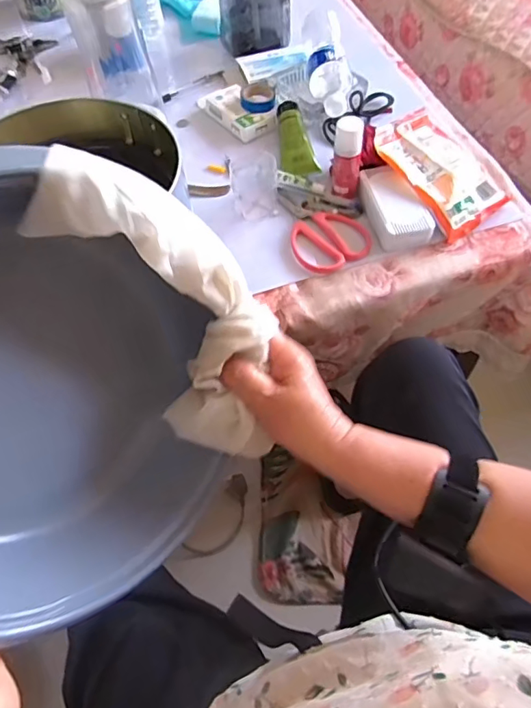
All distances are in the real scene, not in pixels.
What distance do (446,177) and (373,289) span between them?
0.190m

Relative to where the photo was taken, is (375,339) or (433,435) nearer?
(433,435)

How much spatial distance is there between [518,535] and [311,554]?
62.0 cm

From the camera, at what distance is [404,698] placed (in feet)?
0.818

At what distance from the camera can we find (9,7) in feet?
3.868

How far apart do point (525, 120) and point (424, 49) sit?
38.2 centimetres

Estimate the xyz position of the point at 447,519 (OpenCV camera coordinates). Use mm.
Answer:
(123, 112, 344)

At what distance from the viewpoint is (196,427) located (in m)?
0.394

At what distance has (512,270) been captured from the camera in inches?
26.22

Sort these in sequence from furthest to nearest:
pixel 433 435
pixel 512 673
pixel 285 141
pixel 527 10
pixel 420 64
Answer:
pixel 420 64, pixel 527 10, pixel 285 141, pixel 433 435, pixel 512 673

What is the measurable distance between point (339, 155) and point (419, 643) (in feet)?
1.821

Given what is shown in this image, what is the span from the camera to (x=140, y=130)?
66.7 centimetres

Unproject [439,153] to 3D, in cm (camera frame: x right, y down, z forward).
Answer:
(23.9, -27.5, 69.8)

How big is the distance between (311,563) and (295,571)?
32mm

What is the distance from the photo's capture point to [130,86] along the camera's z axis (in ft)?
2.594

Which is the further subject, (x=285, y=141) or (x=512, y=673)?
(x=285, y=141)

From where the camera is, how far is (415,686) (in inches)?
9.93

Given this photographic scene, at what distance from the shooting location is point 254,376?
382 mm

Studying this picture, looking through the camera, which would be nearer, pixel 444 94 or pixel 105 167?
pixel 105 167

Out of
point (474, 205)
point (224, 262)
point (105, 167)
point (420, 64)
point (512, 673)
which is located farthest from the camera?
point (420, 64)

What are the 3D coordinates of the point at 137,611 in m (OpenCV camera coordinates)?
(-0.137, 0.276, 0.545)

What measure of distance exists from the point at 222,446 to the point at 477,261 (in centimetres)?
43.9

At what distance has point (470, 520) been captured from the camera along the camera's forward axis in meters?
0.344
